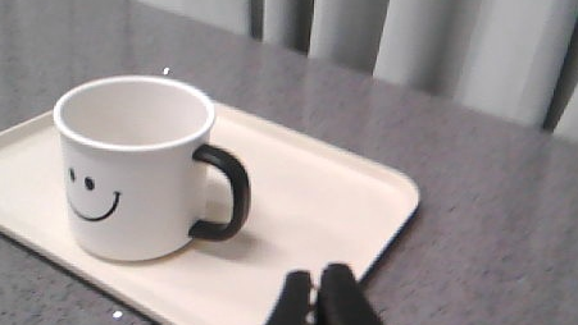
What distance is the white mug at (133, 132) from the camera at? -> approx. 434 mm
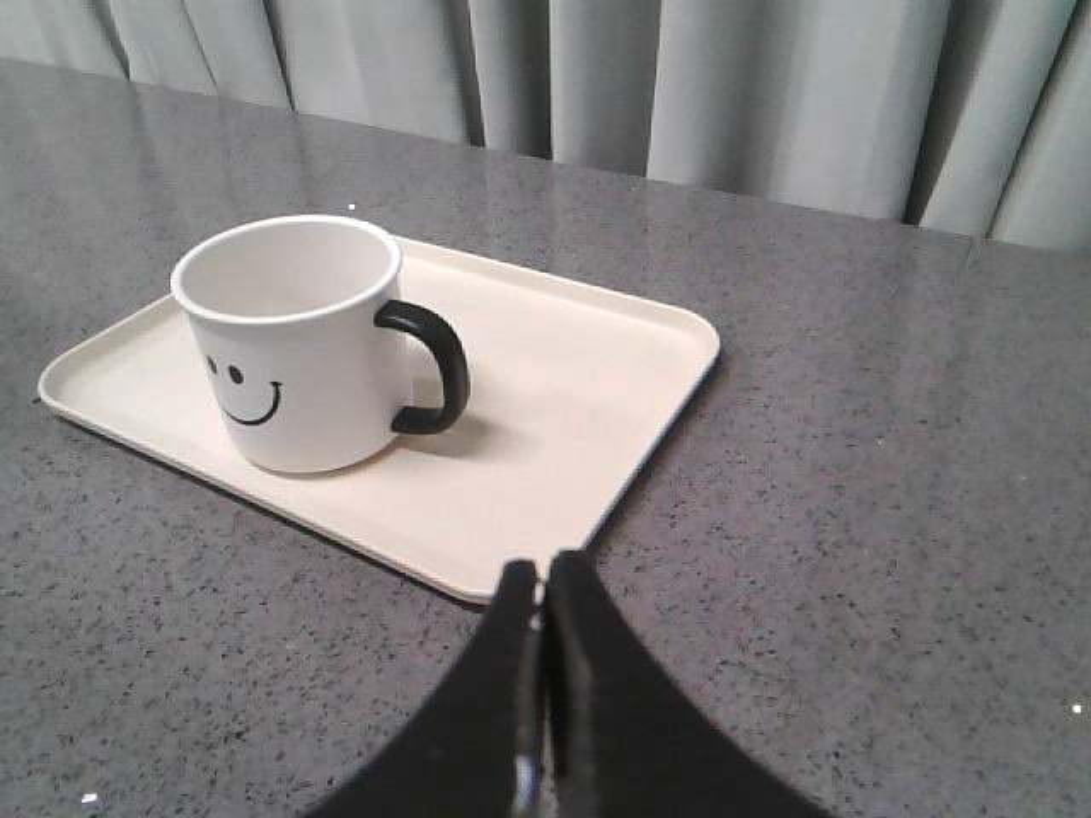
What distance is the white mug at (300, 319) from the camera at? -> approx. 321 mm
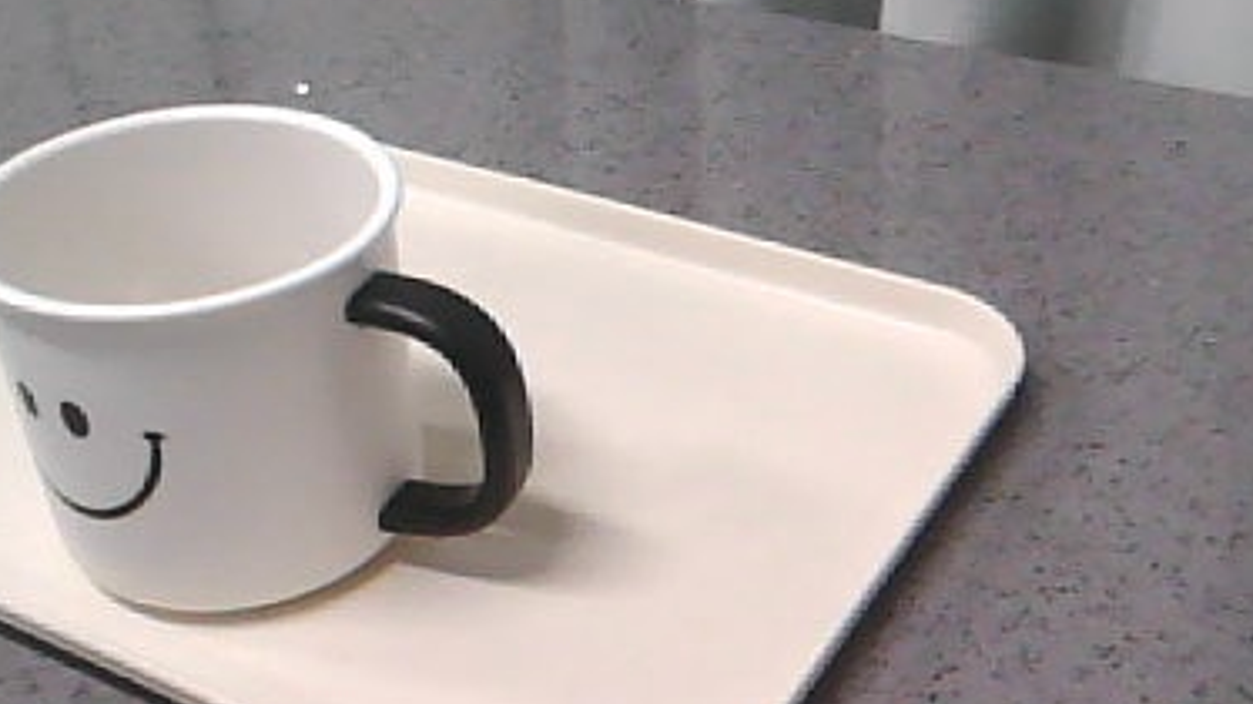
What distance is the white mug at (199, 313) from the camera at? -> approx. 322 mm
